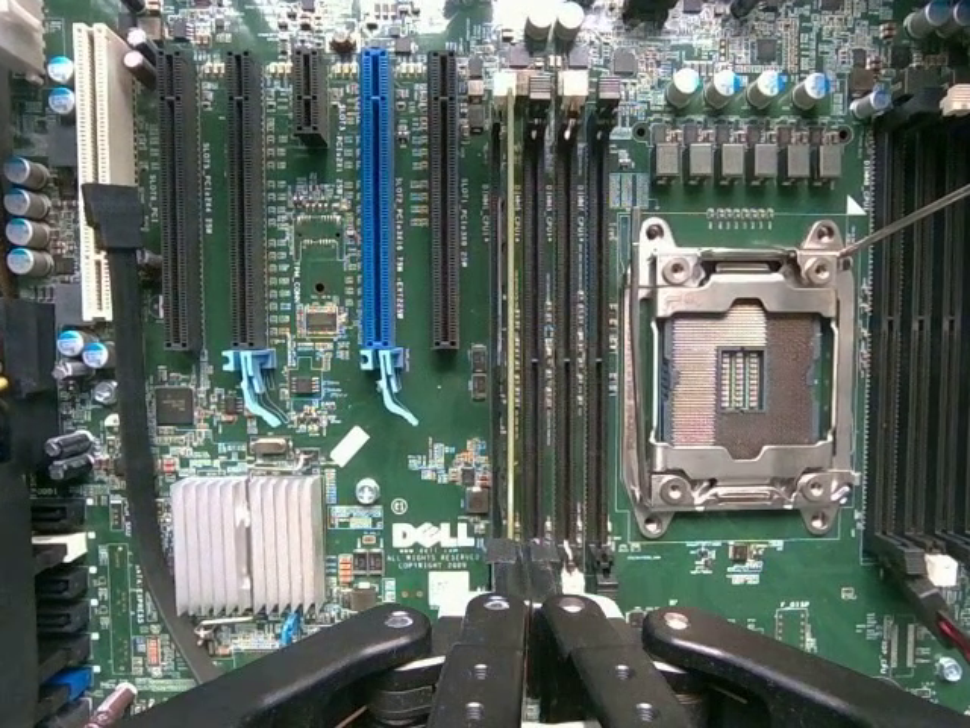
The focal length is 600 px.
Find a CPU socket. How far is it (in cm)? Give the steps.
Pixel: (738, 337)
Endpoints: (736, 249), (740, 510)
Size in pixels = √((740 - 736)² + (510 - 249)²) = 261 px
Real size ≈ 8.4 cm
Depth = focal length · real size / size in pixels = 600 · 8.4 / 261 = 19.3 cm
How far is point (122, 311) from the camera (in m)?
0.174
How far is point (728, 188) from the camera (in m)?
0.192
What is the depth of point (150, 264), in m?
0.180
